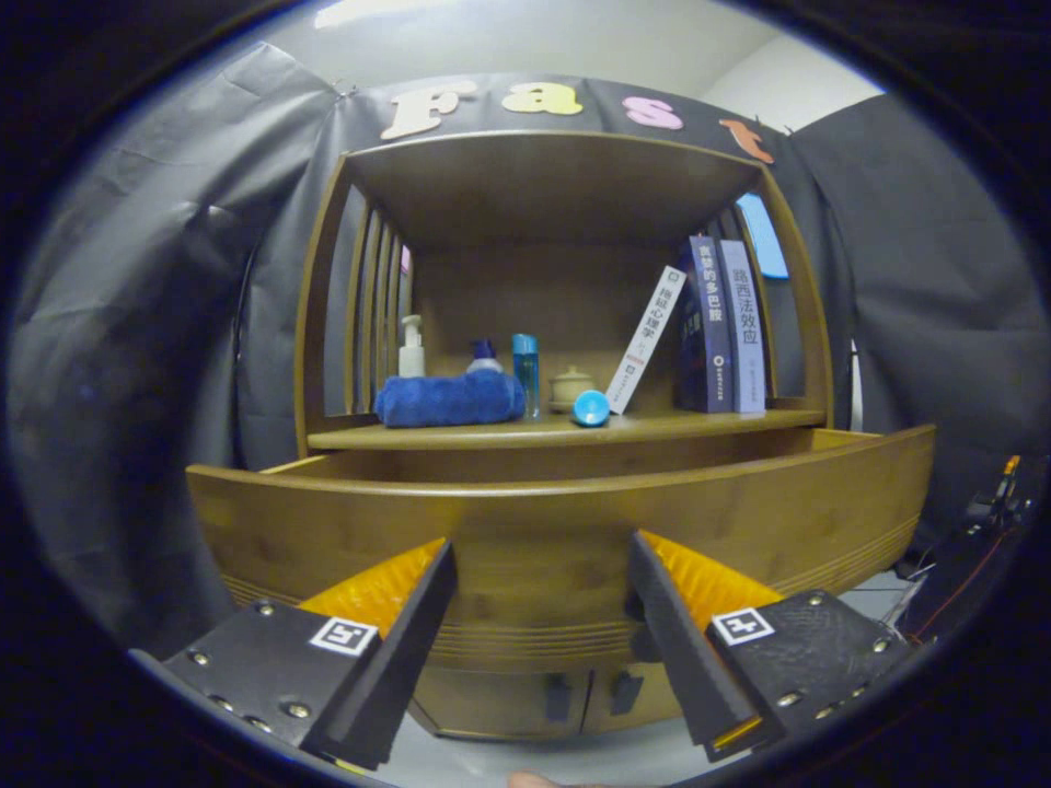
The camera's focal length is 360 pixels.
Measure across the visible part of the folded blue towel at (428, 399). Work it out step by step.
True span ~ 17.9 cm
Edges: (374, 403), (525, 394)
Apparent span = sqrt((525 - 374)**2 + (403 - 394)**2) = 151 px
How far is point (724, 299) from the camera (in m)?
0.403
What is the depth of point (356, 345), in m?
0.393
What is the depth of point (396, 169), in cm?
33.3
